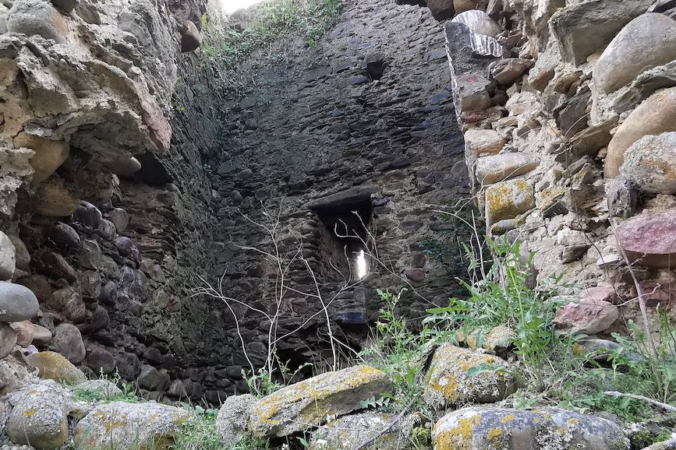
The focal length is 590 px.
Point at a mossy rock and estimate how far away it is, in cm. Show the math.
Location: (523, 444)
Opposite edges: (433, 446), (628, 444)
Apparent size = √((628 - 433)² + (446 - 444)²) = 195 px
True size ≈ 40.5 cm
Depth = focal length × true size / apparent size = 590 × 40.5 / 195 = 122.5 cm
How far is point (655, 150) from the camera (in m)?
1.57
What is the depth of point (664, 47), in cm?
172.6
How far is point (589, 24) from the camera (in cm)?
193.4
